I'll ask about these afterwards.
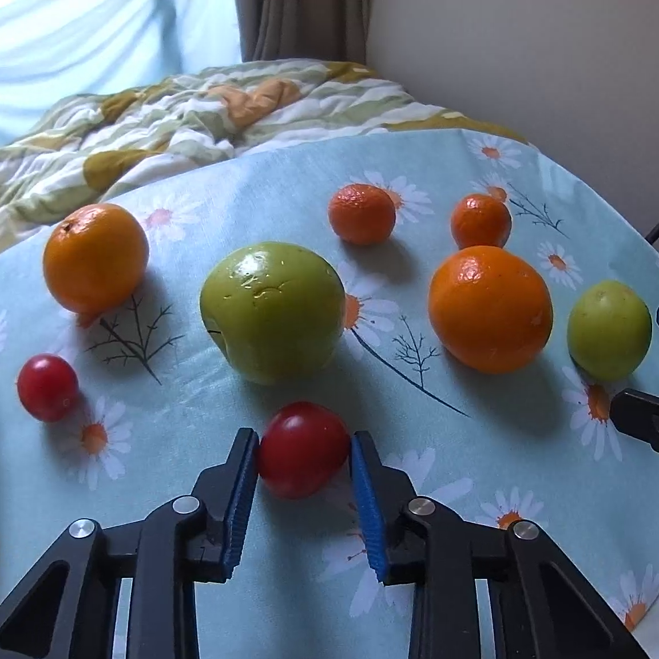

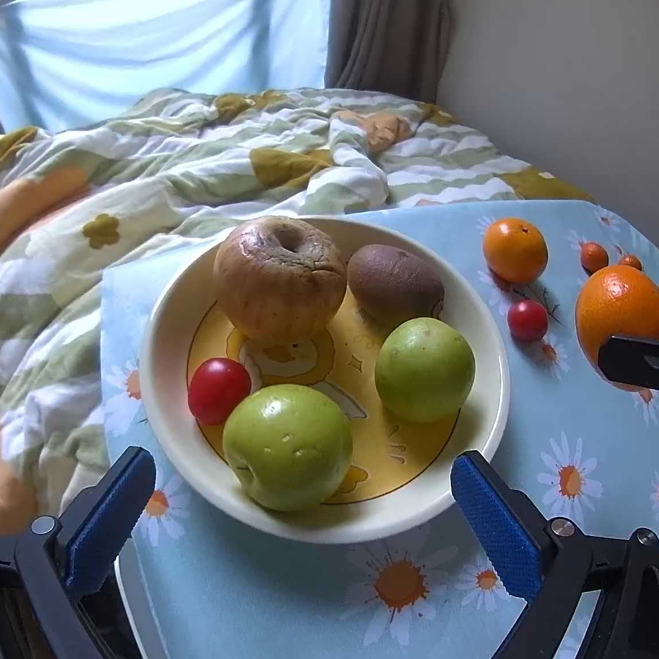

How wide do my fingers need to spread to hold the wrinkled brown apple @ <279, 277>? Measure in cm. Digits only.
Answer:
6.7
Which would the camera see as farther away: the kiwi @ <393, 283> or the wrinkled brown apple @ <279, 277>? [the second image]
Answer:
kiwi
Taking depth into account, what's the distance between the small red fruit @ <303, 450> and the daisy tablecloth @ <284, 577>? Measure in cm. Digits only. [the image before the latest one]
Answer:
5.2
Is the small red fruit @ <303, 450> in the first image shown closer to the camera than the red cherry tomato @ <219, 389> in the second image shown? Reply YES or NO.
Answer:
YES
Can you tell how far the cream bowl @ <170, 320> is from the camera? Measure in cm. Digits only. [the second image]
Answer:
18.7
